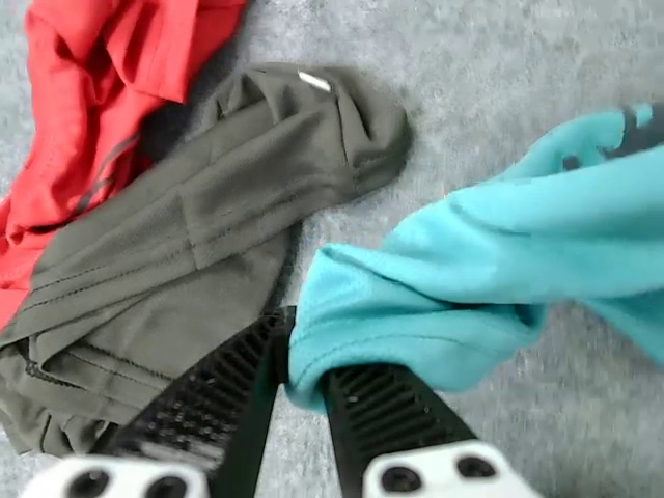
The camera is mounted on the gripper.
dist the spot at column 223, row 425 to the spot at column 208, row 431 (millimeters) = 3
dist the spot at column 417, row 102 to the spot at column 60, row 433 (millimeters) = 240
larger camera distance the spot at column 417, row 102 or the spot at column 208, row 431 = spot at column 417, row 102
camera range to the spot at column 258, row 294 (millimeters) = 228
